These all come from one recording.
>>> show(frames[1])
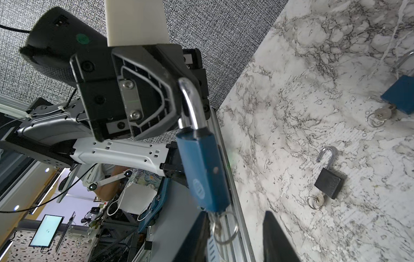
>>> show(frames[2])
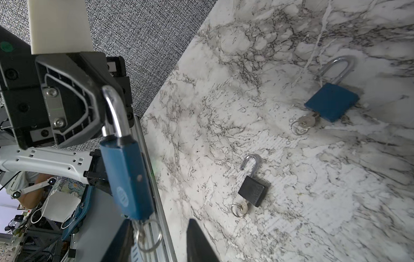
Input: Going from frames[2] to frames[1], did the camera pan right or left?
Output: left
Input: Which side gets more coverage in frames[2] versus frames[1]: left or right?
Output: right
